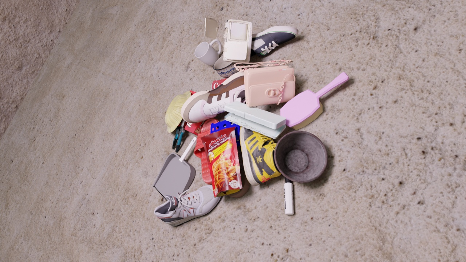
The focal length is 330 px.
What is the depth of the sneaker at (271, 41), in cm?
118.6
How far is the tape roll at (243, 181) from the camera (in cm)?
107.5
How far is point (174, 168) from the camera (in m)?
1.228
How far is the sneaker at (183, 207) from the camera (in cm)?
110.4
